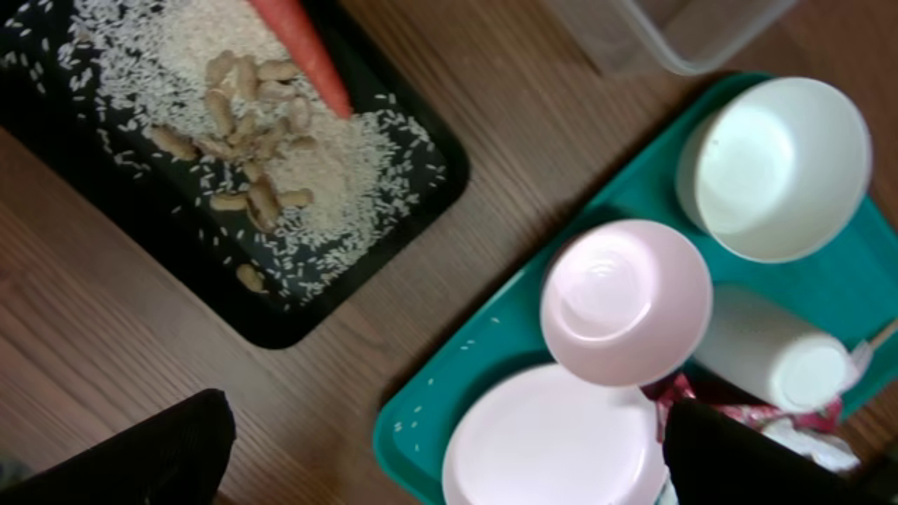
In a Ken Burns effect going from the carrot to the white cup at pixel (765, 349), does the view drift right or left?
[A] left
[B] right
B
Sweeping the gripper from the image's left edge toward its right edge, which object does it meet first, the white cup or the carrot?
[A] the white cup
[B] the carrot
B
